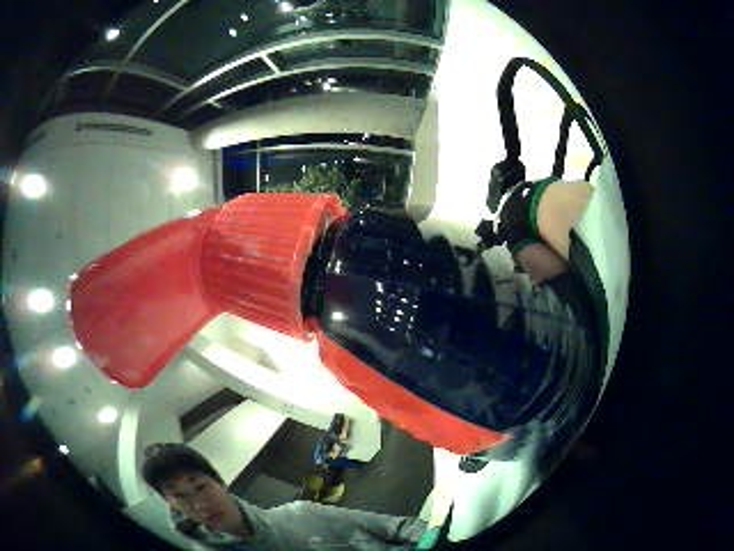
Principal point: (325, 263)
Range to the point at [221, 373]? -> 2.56 metres.
